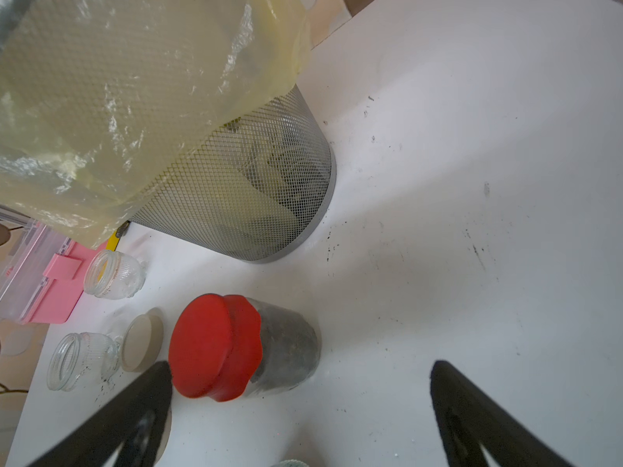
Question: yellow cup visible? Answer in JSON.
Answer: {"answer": false}

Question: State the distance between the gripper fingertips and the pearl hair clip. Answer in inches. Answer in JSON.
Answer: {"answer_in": null}

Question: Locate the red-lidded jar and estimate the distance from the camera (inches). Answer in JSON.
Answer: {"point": [241, 347], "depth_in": 7.1}

